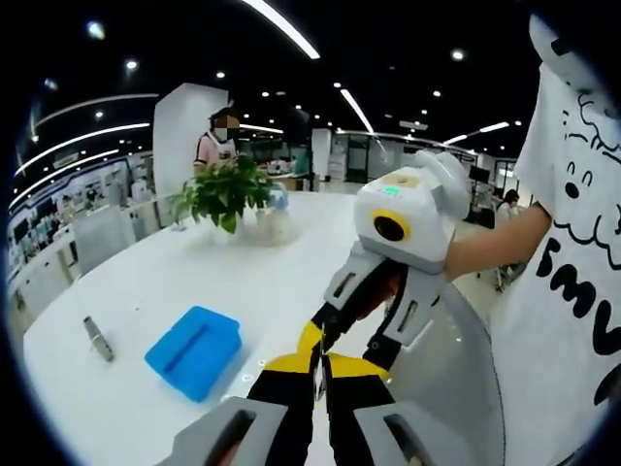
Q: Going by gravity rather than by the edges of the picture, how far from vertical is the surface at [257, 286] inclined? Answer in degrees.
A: 90 deg.
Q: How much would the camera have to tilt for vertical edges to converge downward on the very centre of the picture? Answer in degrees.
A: 68 deg.
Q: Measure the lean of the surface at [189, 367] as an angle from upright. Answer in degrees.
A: 90 deg.
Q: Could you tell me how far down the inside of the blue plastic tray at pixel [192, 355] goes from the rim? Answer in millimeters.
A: 47 millimetres.
